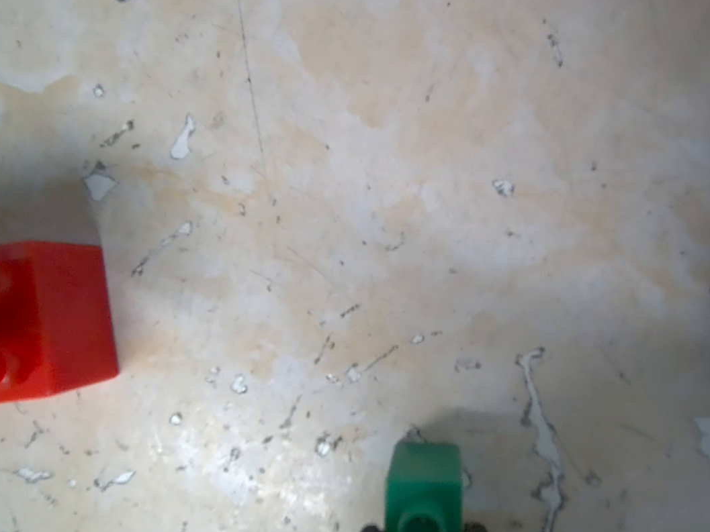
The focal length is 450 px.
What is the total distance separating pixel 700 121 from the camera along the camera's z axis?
0.304 ft

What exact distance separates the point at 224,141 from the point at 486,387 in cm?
8.3

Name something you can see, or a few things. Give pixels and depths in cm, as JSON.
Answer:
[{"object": "small dark-green studded brick", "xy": [424, 493], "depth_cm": 8.1}]

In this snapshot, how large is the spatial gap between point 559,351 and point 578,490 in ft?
0.099

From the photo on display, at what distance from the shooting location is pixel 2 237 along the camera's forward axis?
0.418 ft

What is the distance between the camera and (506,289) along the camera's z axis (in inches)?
3.95

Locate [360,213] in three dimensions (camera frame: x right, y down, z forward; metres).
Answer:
(0.002, -0.012, 0.108)

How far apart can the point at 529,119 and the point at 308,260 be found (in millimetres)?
59

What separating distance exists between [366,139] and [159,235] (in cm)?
5.6

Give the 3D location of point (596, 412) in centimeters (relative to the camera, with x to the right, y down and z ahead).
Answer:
(5.5, 3.1, 9.6)

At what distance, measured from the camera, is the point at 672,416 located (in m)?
0.092

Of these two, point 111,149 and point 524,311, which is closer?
point 524,311

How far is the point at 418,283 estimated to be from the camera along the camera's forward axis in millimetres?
105

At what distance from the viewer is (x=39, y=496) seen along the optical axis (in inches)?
4.89

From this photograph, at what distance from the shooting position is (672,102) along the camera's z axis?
0.309 ft

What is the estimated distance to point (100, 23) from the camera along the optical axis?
12.3 cm
